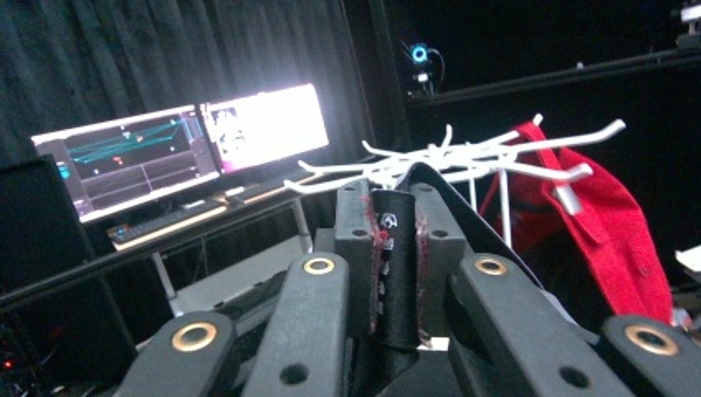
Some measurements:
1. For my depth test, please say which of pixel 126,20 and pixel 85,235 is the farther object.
pixel 126,20
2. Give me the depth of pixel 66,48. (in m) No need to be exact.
1.8m
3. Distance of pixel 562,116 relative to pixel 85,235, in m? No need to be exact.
1.8m
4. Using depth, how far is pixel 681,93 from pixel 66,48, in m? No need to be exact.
2.5m
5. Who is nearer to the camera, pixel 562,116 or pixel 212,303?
pixel 562,116
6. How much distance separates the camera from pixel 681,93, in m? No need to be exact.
1.0m
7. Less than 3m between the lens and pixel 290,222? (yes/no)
yes
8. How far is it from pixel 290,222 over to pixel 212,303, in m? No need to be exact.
0.7m
